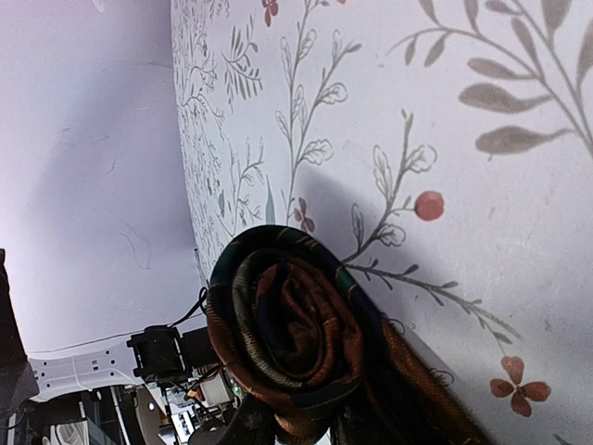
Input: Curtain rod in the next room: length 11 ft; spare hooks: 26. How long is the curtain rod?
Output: The curtain rod is 11 ft long.
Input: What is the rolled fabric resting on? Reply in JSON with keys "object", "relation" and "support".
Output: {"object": "rolled fabric", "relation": "on", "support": "floral-patterned surface"}
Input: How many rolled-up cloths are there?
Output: Just one
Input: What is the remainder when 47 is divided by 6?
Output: It's 5
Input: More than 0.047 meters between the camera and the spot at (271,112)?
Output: yes
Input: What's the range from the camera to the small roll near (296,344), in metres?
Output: 0.076 meters
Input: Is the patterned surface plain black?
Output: No, it is a pale surface with a plant pattern.
